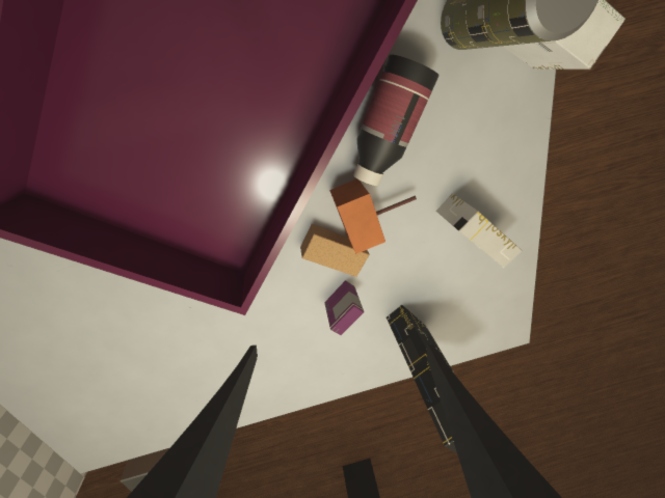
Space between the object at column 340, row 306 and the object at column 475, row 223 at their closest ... 146 mm
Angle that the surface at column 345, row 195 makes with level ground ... 90 deg
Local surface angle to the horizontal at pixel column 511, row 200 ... 0 deg
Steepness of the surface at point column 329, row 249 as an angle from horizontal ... 0 deg
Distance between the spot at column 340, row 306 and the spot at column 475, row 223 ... 188 mm
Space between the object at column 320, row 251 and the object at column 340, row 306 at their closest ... 25 mm
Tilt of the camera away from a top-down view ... 30 deg
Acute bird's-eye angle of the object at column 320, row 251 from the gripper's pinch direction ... 27 deg
